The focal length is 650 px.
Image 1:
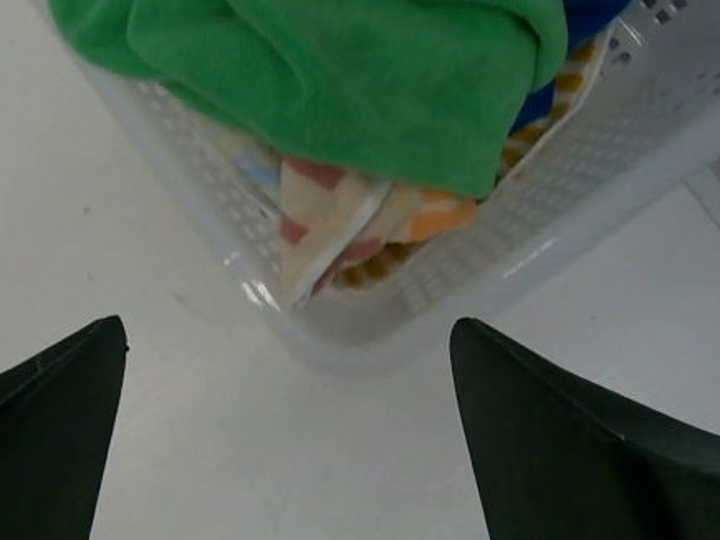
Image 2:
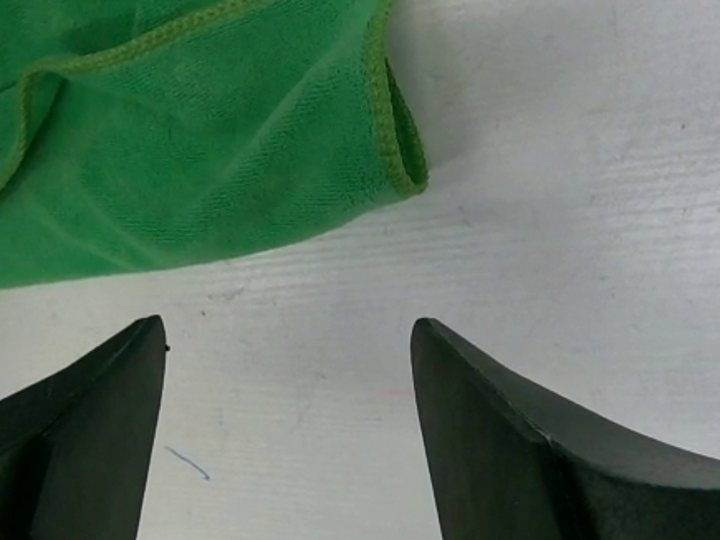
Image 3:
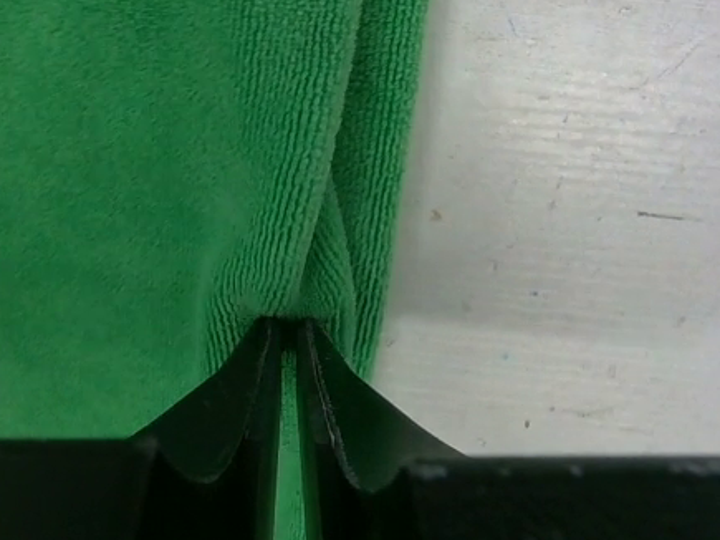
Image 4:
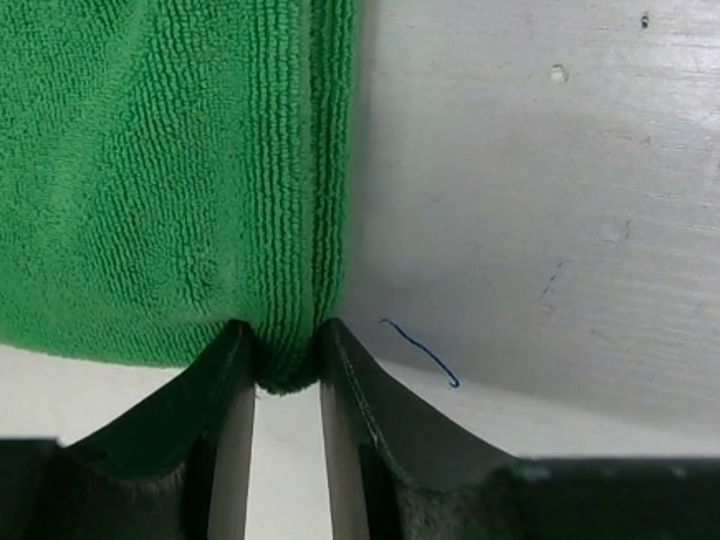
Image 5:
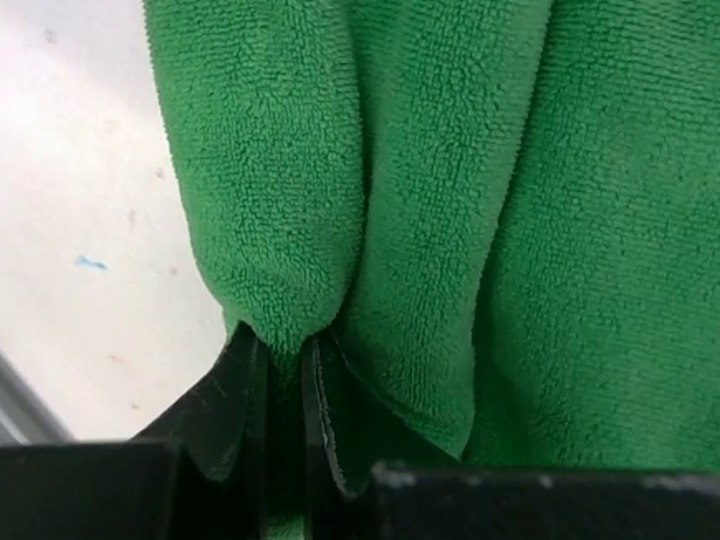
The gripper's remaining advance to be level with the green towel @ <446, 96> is 1.1 centimeters.
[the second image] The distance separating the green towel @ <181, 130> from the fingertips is 9.4 centimeters.
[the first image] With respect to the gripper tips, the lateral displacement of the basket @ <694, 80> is 17.5 centimeters to the right.
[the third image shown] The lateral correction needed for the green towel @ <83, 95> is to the left.
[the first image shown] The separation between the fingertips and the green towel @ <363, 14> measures 13.0 centimeters.
